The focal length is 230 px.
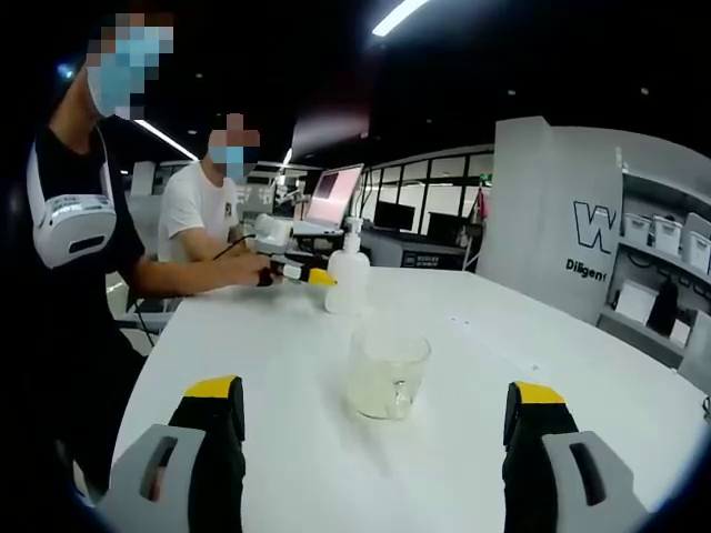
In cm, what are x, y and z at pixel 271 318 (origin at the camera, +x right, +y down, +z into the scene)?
(-17.0, 7.7, 38.9)

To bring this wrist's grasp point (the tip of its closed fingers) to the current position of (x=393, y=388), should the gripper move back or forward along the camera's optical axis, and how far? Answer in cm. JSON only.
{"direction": "forward", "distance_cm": 6.2}

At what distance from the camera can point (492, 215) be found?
243.6 centimetres

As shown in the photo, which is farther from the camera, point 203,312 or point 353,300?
point 353,300

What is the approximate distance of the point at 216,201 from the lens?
2.228ft

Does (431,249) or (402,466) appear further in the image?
(431,249)

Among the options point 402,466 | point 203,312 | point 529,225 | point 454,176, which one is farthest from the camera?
point 454,176

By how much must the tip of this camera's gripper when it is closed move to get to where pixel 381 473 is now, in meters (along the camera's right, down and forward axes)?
(0.001, 0.109, 0.014)

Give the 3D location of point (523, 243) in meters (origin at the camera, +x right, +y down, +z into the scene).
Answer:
(1.741, -0.350, 2.164)

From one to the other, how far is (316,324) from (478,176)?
366.5cm

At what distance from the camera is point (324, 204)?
2.684 ft

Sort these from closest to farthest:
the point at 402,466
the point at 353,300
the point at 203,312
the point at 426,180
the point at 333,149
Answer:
the point at 402,466
the point at 203,312
the point at 353,300
the point at 333,149
the point at 426,180

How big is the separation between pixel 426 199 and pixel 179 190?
163.04 inches

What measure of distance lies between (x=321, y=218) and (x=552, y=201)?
2.426 meters

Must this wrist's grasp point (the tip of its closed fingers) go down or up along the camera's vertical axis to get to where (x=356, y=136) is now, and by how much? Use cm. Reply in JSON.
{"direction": "up", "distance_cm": 43.4}

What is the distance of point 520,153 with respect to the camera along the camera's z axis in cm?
202.3

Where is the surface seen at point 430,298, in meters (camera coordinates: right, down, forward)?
(0.185, 0.067, 0.664)

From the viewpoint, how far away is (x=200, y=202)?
58.6 cm

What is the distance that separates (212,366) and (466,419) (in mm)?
306

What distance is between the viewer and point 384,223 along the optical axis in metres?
3.099

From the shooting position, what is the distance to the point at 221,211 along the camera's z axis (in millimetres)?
737

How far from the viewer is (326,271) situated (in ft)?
1.468

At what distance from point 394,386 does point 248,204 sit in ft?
17.690

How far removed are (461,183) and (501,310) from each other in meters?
3.417

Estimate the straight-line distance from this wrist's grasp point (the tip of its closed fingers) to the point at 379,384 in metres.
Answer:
0.079

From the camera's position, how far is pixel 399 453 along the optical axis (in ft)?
0.544

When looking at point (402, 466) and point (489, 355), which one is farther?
point (489, 355)
